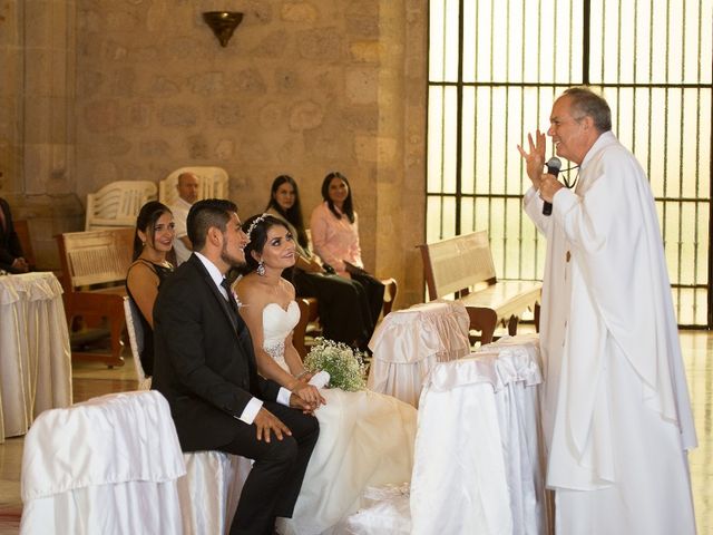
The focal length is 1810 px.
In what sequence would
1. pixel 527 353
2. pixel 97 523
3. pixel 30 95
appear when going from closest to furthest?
pixel 97 523, pixel 527 353, pixel 30 95

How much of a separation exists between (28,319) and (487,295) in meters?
5.05

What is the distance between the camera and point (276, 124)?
16031mm

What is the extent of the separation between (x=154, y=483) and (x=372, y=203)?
35.2 feet

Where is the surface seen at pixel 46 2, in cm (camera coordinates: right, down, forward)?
(-260, -222, 1518)

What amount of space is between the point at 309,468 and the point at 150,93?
9584mm

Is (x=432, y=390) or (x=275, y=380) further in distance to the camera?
(x=275, y=380)

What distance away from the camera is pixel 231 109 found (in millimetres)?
16073

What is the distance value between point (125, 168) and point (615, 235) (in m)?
10.6

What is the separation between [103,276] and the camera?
1353 cm

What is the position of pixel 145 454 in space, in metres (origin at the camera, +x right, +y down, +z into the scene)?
(-0.63, 0.56, 5.39)

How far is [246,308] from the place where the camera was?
7.54 m

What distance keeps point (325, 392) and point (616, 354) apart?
1561 mm

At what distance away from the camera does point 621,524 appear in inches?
242

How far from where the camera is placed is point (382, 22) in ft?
52.4

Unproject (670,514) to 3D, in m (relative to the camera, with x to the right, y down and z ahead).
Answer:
(1.07, 0.84, 6.17)

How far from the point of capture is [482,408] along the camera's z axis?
19.5 ft

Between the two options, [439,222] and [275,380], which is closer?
[275,380]

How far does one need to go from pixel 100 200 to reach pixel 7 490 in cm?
789

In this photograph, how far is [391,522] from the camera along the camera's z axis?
642 centimetres

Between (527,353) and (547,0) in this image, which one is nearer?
(527,353)

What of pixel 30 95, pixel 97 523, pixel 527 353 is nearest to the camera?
pixel 97 523

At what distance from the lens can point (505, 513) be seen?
591 cm
